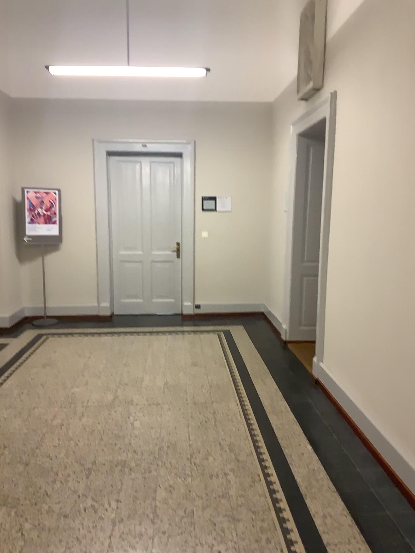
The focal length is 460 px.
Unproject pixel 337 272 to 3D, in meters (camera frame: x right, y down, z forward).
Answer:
(1.06, 0.01, 3.73)

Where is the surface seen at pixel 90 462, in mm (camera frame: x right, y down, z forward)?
(-710, 1176, 2814)

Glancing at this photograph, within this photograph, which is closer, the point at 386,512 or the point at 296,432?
the point at 386,512

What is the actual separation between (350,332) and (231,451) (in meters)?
1.24

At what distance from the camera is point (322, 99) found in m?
4.01

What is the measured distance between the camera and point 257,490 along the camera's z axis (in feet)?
8.36

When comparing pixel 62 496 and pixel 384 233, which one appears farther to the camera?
pixel 384 233

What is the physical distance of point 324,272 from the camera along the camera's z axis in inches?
151

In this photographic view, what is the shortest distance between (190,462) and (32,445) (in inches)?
42.0

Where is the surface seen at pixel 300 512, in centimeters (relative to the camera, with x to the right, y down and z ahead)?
(48, 124, 236)

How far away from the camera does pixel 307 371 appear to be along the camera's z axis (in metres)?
4.42

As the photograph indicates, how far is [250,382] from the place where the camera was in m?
4.09

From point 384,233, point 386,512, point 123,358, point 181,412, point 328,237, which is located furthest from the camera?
point 123,358

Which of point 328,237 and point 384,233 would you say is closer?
point 384,233

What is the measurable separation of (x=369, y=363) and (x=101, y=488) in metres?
1.84

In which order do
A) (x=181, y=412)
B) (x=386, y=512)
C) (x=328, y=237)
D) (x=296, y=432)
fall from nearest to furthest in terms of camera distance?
(x=386, y=512) → (x=296, y=432) → (x=181, y=412) → (x=328, y=237)

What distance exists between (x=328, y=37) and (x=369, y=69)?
1.00 meters

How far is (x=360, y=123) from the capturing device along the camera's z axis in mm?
3238

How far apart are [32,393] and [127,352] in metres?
1.25

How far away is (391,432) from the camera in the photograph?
2738 mm

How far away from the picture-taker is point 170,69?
15.1 feet

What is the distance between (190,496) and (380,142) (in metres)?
2.41

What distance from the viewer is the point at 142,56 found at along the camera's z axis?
13.7ft
